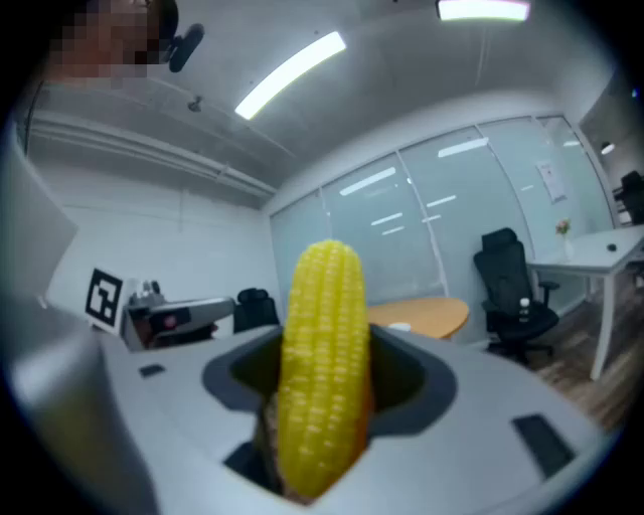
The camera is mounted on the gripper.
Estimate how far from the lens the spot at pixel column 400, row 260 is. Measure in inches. 56.6 in from the camera.
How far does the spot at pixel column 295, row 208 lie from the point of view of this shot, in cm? Its depth is about 218.8 cm.
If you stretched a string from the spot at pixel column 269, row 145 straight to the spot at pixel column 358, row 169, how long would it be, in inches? That's roughly 67.8 in.
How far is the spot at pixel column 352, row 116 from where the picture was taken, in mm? 1738 mm or so.
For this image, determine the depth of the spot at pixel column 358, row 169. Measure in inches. Roughly 67.0 in from the viewpoint.
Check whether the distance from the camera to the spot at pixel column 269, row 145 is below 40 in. no
